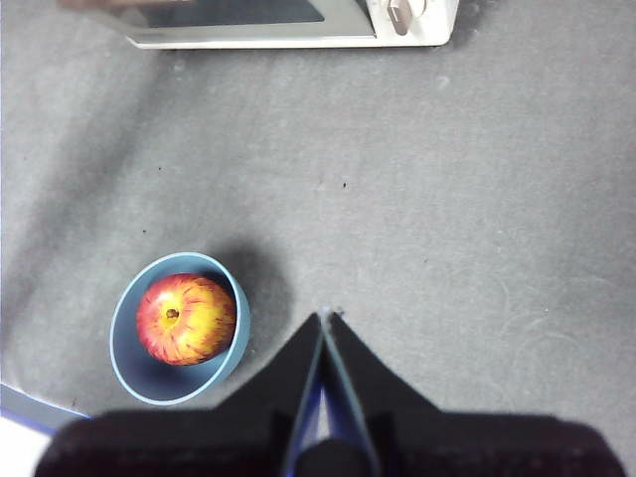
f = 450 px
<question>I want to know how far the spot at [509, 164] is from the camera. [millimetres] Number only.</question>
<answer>371</answer>
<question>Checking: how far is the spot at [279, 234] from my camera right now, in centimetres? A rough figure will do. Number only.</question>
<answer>42</answer>
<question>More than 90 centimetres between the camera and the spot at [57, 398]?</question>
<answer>No</answer>
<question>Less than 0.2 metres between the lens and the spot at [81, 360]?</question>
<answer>No</answer>
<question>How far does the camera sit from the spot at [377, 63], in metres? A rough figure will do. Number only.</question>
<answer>0.45</answer>
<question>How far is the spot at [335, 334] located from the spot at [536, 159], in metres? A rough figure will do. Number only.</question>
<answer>0.32</answer>
